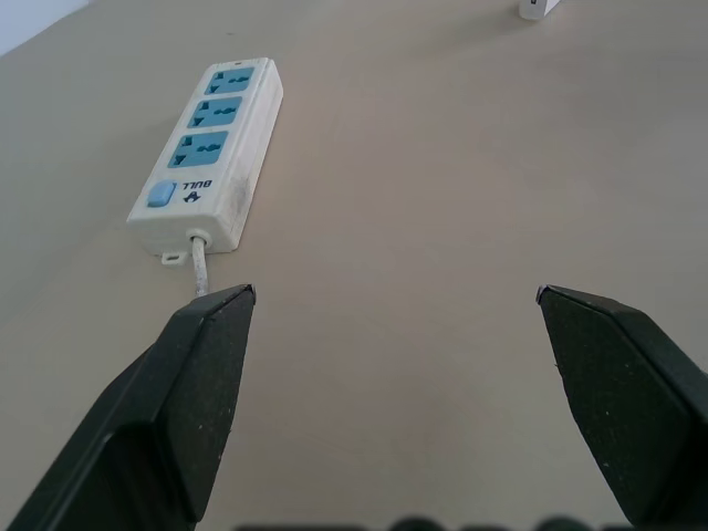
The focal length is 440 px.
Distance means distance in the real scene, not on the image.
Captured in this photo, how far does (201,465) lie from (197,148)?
8.81 inches

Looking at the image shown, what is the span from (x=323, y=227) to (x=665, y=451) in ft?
0.680

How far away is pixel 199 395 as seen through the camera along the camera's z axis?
68 millimetres

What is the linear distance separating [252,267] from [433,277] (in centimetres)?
10.0

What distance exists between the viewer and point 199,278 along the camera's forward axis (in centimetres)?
23.0

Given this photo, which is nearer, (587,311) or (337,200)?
(587,311)

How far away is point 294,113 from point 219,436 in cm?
28.9

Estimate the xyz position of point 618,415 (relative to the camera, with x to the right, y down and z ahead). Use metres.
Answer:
(0.044, 0.025, 0.072)

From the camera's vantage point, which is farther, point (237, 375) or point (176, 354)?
point (237, 375)

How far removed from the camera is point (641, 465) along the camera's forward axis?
66 millimetres

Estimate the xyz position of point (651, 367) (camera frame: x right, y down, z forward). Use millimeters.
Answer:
(44, 15, 64)

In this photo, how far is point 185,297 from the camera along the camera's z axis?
23.9 centimetres

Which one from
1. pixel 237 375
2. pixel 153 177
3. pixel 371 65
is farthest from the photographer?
pixel 371 65

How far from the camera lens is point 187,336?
6.9 centimetres

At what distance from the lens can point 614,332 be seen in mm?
73

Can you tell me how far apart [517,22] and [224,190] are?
0.288 metres

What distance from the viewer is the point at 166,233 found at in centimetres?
23.8

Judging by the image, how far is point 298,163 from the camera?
29.1cm

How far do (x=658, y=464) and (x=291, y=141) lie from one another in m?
0.285

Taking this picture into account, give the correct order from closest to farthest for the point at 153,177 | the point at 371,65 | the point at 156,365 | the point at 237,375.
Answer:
the point at 156,365, the point at 237,375, the point at 153,177, the point at 371,65

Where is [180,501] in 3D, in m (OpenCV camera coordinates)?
(-0.026, 0.036, 0.065)

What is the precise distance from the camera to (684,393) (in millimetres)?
59

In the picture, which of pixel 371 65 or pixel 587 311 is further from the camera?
pixel 371 65
